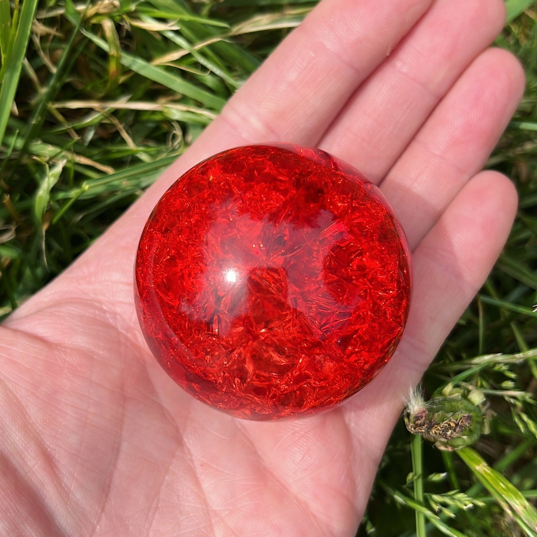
Question: How far is the red sphere located at [272, 282] from me, looking through this camera, in millimeters? No need to be exact.
Answer: around 164 mm

Question: depth from camera for the spot at [329, 439]
Answer in millimeters. No need to be exact.
Answer: around 197 mm

Question: Please tell me the depth of the spot at [332, 100] as seen from the camera. Answer in millimeters. No need to be exact.
Answer: around 214 mm

Question: So how far is the spot at [529, 323] from the red sphere located at [272, 282], in millimeters? No need to be exact.
Answer: around 91 mm

